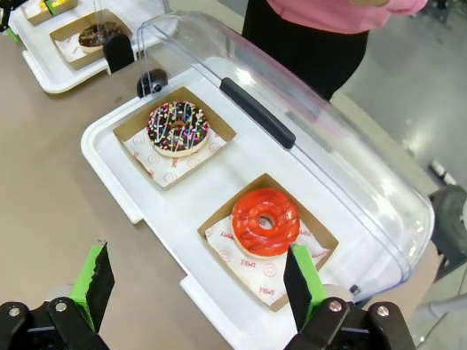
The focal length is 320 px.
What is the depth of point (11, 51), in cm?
64.5
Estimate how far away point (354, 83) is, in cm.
179.8
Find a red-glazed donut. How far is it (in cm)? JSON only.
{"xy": [263, 242], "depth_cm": 38.9}
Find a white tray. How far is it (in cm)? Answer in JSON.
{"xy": [258, 331], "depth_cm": 36.1}
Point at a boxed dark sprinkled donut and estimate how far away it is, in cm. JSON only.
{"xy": [166, 167], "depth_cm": 47.8}
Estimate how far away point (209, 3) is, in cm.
215.9
